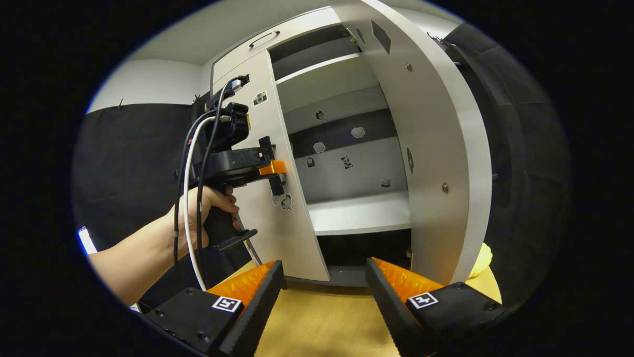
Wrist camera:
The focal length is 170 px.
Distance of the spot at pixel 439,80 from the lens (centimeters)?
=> 5.3 cm
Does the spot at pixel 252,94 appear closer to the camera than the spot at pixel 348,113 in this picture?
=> yes
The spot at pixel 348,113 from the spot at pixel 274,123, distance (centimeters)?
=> 33.0 cm
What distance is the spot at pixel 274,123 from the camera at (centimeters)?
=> 35.7 cm
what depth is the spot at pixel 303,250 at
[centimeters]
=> 41.5 cm
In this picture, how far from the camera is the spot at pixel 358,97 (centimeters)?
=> 54.8 cm
